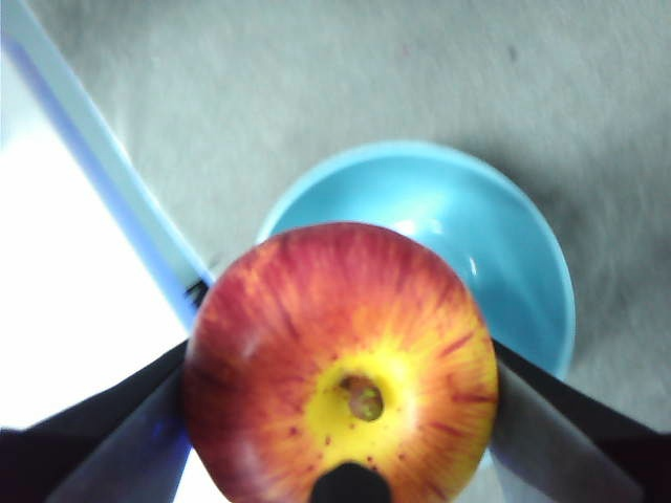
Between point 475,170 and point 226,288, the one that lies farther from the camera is point 475,170.
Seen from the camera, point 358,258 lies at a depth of 3.6 in.
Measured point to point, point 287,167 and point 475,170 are 3.9 in apart.
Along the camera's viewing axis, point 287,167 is 9.2 in out.
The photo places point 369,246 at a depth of 3.6 in.
